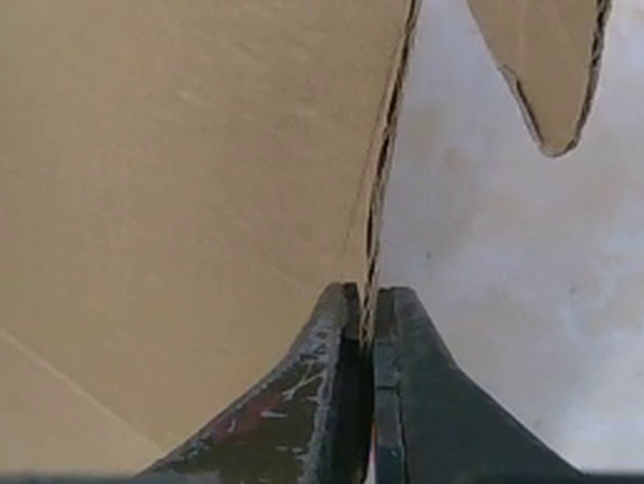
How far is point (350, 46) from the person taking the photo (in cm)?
16.2

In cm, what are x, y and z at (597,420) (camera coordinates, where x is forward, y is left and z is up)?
(33.5, -9.5, -6.1)

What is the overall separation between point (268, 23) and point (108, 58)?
0.05 metres

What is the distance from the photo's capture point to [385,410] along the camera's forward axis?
97 millimetres

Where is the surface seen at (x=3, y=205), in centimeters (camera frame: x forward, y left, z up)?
(26.7, 8.5, 1.0)

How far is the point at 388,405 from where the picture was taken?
0.10m

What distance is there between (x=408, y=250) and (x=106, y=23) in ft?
0.60

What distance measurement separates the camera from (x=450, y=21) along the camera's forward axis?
0.38m

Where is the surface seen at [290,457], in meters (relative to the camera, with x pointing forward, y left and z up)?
(0.085, 0.003, -0.018)

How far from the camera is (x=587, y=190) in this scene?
1.154 feet

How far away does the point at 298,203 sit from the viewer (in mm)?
190

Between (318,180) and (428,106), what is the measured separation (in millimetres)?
194

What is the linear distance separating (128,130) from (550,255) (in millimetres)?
186

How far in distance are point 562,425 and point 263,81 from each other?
0.20 m

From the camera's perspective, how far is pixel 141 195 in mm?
223

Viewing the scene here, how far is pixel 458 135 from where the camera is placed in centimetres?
36.4

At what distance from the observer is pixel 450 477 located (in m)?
0.08

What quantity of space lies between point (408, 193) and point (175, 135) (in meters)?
0.17
